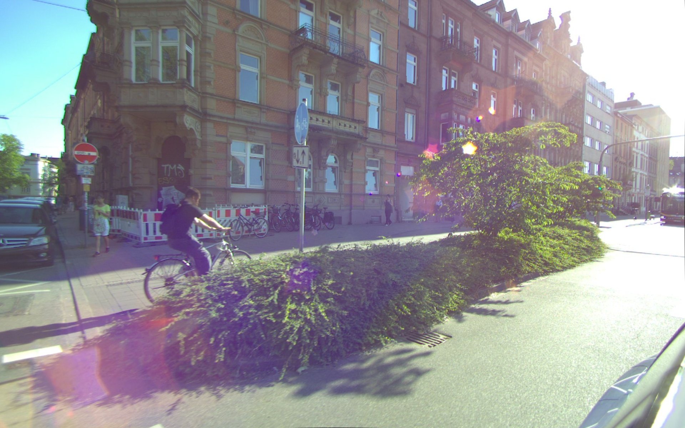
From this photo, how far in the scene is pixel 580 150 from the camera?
44153mm

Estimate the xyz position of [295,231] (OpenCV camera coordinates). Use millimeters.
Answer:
(-1706, 838, 14419)

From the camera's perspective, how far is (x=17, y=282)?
658 cm

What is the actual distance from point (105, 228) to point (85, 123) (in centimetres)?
1536

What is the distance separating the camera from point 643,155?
65.2 metres

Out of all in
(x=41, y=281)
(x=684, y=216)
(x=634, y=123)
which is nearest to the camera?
(x=41, y=281)

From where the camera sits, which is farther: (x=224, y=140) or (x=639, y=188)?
(x=639, y=188)

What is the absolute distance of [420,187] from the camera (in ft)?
29.8

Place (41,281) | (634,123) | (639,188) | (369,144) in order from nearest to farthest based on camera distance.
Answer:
(41,281) → (369,144) → (634,123) → (639,188)

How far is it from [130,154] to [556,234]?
53.4 feet

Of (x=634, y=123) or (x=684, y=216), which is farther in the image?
(x=634, y=123)

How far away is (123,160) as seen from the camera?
17.1 m

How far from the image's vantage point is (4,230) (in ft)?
24.8

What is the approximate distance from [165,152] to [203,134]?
185cm

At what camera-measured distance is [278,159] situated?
1654cm

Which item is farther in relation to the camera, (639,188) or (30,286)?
(639,188)

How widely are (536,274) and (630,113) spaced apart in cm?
7379

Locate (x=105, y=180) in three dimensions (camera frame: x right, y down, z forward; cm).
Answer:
(-1534, -185, 2337)

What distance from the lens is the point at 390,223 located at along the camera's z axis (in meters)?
19.4

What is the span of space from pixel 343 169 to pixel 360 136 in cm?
200

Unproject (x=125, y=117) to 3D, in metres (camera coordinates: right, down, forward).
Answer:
(-8.01, -3.33, 13.35)

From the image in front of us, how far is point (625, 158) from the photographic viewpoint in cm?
5646

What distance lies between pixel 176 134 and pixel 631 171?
217ft
